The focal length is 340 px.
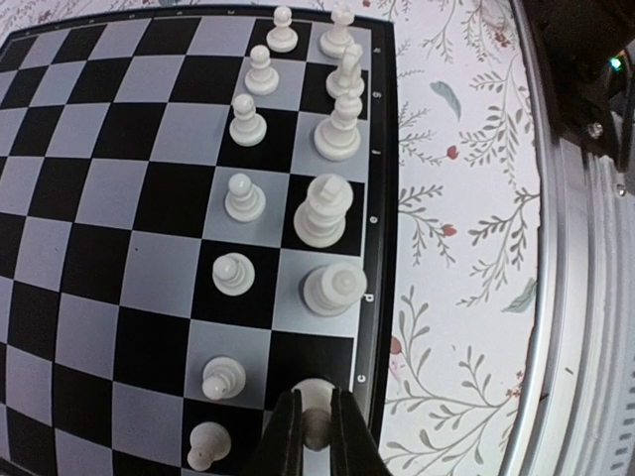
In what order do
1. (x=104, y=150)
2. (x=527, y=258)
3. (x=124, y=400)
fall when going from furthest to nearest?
(x=527, y=258) > (x=104, y=150) > (x=124, y=400)

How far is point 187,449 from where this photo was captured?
0.355 ft

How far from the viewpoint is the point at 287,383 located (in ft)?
0.39

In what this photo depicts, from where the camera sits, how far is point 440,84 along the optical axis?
7.01 inches

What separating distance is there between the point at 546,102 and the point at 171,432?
0.28 m

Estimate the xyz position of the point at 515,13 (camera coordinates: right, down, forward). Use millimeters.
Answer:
(170, -187, 210)

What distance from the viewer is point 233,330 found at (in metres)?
0.12

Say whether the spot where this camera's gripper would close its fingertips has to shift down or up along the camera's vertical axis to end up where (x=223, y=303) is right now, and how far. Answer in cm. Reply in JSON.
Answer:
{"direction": "up", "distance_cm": 2.5}

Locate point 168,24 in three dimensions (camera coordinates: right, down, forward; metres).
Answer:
(-0.084, -0.120, 0.156)

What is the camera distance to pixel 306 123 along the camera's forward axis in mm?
145

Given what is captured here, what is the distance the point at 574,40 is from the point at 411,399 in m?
0.26

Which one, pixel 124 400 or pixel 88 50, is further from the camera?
pixel 88 50

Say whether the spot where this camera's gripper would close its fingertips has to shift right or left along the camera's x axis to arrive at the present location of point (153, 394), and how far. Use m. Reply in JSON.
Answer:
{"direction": "left", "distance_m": 0.064}

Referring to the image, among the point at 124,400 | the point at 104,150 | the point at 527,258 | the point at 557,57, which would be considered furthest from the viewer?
the point at 557,57

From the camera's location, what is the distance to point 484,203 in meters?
0.16

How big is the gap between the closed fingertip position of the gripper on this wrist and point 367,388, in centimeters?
3.4

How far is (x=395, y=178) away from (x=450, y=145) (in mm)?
51

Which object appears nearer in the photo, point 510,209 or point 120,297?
point 120,297

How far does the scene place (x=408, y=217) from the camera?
15.6cm

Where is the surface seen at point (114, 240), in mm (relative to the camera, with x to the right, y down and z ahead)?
(-84, 3, 125)

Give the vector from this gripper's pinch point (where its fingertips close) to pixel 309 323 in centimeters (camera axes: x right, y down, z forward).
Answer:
(-0.2, -1.8, 3.0)

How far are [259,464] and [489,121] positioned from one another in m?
0.20

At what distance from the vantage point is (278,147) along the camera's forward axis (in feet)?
0.46

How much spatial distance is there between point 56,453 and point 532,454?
23.9 cm

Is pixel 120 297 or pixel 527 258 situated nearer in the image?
pixel 120 297

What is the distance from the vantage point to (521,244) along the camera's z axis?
6.22 inches

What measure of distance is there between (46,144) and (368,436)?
0.19m
